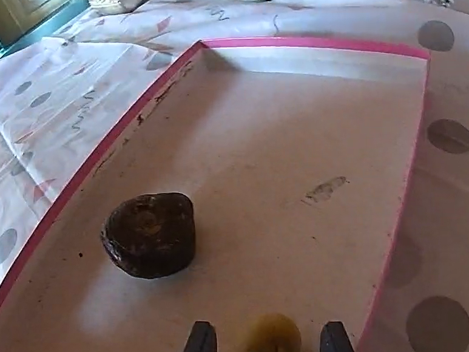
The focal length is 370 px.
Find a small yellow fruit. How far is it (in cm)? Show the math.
Location: (270, 349)
Edge pixels: (240, 346), (301, 346)
Size in pixels = 301 - 240 = 61 px
Real size: about 2.5 cm
Depth = focal length * real size / size in pixels = 370 * 2.5 / 61 = 15.2 cm
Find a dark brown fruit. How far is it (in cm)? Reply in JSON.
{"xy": [148, 234], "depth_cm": 17.6}
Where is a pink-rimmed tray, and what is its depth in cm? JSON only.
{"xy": [290, 141], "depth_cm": 22.7}
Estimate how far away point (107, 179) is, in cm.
23.8
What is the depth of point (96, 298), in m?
0.194
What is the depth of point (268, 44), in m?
0.265
